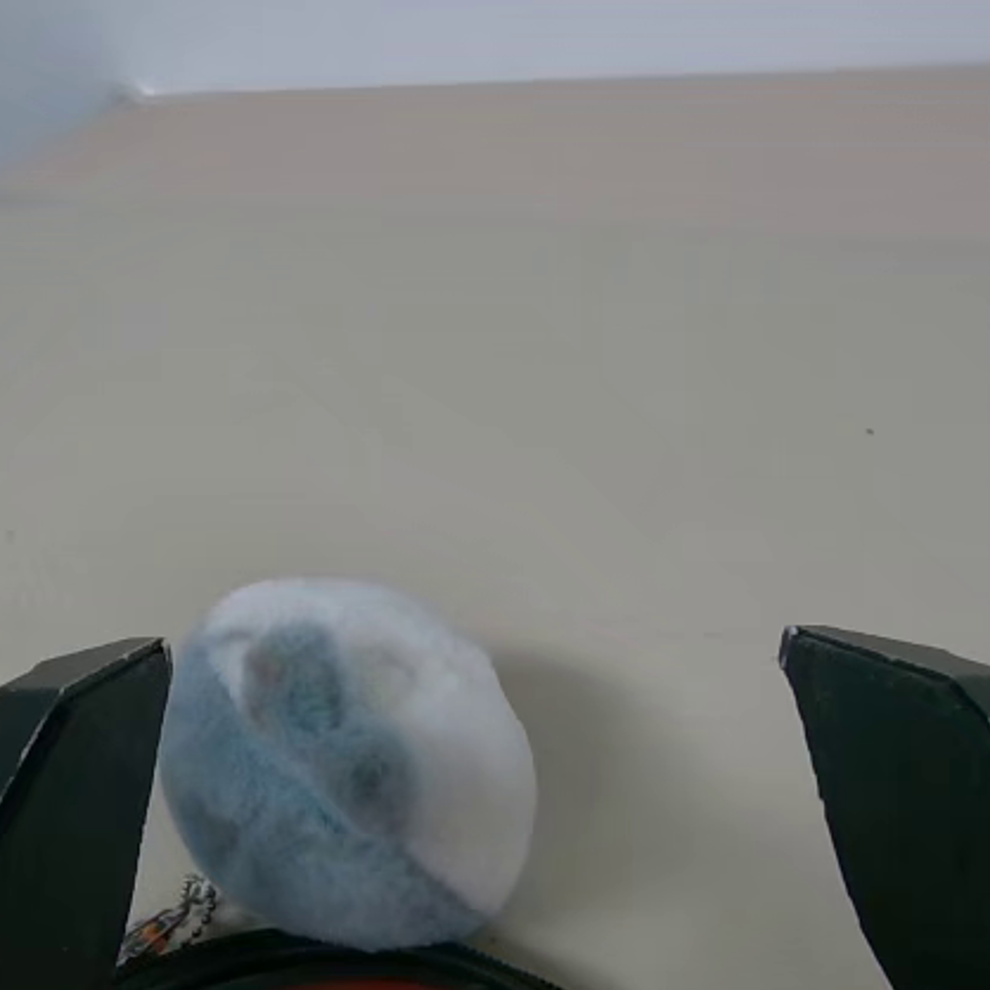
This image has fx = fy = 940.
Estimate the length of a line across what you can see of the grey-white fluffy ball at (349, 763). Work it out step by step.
True size ~ 6.5 cm
Opposite edges: (321, 939), (379, 586)
Apparent size = sqrt((379 - 321)**2 + (939 - 586)**2) = 358 px
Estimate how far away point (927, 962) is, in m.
0.076
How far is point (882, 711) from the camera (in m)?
0.083
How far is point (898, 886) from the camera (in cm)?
8.0
